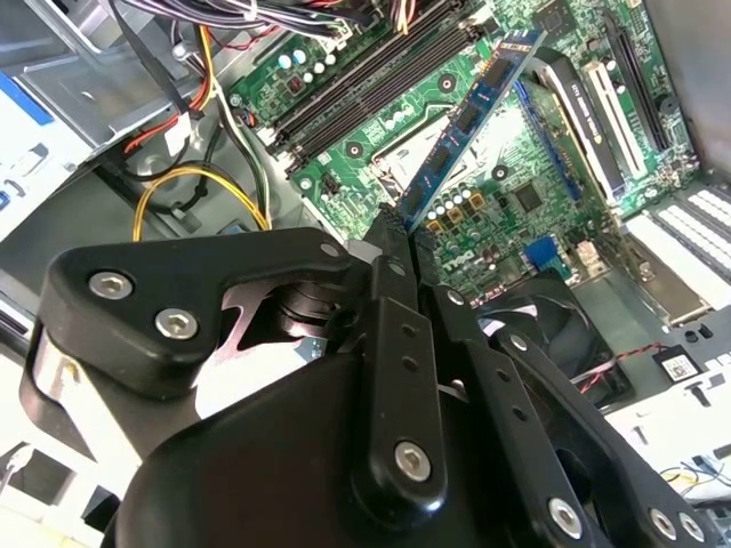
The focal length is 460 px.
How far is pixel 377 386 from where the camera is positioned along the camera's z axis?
75 mm

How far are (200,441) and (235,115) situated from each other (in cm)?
27.9

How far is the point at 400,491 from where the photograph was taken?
0.06 m

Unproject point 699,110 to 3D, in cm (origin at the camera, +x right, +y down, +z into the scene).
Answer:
(21.5, -10.4, 28.7)

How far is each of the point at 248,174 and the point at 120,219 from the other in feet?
0.31

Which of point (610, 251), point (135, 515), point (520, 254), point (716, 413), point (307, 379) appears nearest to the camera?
point (135, 515)

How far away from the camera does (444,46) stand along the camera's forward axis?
0.28m

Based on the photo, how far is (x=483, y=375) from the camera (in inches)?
3.59

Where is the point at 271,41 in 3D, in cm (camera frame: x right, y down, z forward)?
(-5.8, -14.5, 28.3)

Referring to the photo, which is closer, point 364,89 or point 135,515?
point 135,515

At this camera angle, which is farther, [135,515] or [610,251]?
[610,251]

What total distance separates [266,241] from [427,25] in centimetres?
22.3

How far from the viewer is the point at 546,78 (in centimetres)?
23.3

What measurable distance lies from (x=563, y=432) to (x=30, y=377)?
10.6 cm

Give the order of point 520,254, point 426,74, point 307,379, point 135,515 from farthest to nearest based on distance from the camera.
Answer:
point 520,254, point 426,74, point 307,379, point 135,515

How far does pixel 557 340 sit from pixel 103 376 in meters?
0.25

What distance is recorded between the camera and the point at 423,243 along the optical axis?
15.2 cm

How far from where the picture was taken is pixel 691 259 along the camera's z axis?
28.3 centimetres

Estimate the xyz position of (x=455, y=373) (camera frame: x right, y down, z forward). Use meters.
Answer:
(0.020, 0.022, 0.098)

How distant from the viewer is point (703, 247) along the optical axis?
0.28 meters

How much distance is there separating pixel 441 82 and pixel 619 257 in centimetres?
16.7

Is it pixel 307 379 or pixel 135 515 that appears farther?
pixel 307 379

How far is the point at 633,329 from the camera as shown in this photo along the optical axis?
0.888 ft
